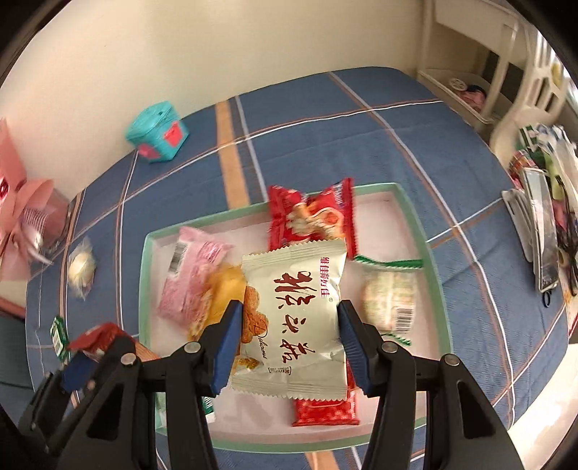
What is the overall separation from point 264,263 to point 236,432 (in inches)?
7.33

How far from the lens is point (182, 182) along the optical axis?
289 mm

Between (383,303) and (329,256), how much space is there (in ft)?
0.275

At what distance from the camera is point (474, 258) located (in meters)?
0.187

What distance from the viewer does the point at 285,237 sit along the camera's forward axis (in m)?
0.199

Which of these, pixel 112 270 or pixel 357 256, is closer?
pixel 357 256

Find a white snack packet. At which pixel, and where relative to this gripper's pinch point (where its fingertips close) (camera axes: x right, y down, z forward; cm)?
(293,318), offset (0.2, 0.0, -1.8)

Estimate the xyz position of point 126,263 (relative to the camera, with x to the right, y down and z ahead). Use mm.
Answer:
(-233, 21, 260)

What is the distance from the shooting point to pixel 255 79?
1.134ft

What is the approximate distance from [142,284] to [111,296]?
0.355ft

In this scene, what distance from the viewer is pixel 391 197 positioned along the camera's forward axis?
219 mm

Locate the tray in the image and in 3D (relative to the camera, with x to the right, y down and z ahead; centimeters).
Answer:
(415, 224), at (12.3, -2.3, 18.7)

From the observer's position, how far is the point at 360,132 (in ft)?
0.891

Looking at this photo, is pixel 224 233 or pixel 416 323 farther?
pixel 224 233

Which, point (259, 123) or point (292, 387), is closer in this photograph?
point (292, 387)

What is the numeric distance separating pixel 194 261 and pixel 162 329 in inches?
3.95

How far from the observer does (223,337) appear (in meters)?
0.085

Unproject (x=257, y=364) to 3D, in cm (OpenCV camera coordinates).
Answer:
(-1.7, 6.4, 10.9)

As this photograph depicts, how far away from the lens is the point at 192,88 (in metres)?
0.318
